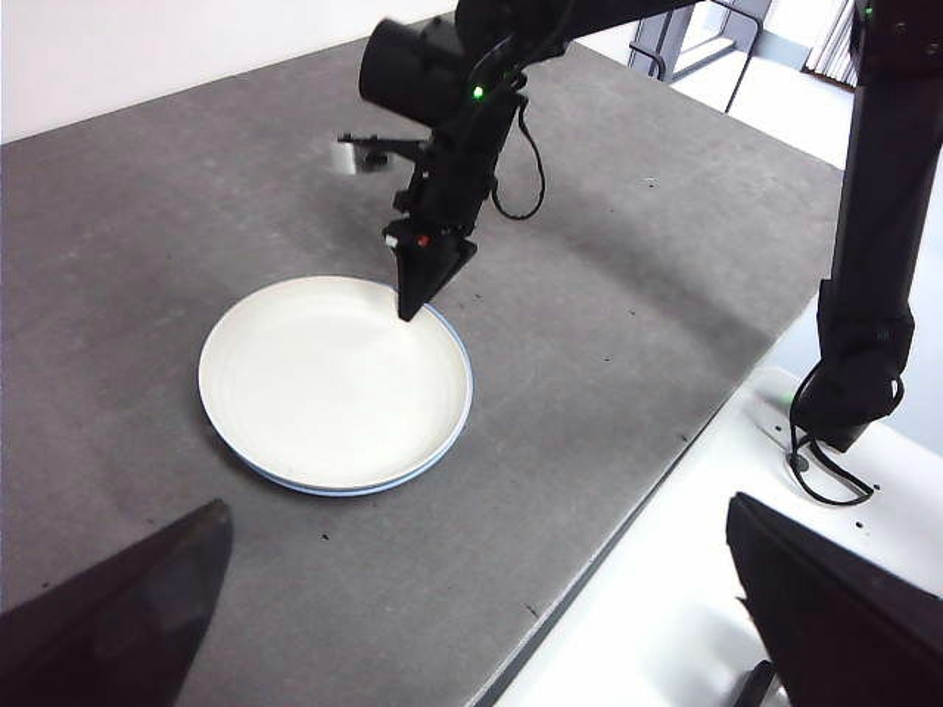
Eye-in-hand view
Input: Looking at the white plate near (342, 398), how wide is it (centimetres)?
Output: 22.3 cm.
